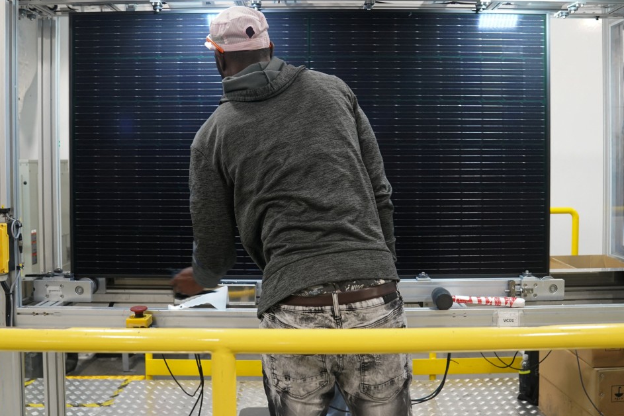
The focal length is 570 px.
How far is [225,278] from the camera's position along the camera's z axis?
3.03 meters

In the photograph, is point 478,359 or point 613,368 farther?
point 478,359

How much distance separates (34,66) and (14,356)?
5.14 ft

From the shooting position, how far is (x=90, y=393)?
4149 millimetres

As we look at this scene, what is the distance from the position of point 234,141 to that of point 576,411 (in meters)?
2.86

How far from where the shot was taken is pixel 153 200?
3.02m

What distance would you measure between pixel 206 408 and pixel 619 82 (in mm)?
3329

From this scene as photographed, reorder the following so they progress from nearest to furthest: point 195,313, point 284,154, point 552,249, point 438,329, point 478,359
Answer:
point 438,329, point 284,154, point 195,313, point 478,359, point 552,249

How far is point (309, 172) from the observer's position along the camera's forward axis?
5.89 ft

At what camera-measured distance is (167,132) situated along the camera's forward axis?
300 cm

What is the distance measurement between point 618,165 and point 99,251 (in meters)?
2.92

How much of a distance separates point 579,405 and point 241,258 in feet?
7.32

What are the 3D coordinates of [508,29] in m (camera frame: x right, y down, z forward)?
(1.02, -0.93, 2.98)

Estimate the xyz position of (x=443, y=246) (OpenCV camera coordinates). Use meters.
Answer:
(0.70, 0.20, 3.03)

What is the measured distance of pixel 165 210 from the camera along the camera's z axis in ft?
9.93

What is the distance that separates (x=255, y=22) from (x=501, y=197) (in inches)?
67.3

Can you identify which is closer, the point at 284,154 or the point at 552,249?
the point at 284,154

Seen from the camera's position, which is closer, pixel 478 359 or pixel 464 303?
pixel 464 303

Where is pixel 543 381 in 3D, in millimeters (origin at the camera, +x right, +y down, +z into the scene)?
(1576, 1184, 3871)

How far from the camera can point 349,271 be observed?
173 cm

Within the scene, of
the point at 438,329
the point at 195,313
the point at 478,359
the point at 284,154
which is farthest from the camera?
the point at 478,359

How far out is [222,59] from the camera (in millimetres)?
2005

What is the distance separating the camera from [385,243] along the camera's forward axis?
1976mm
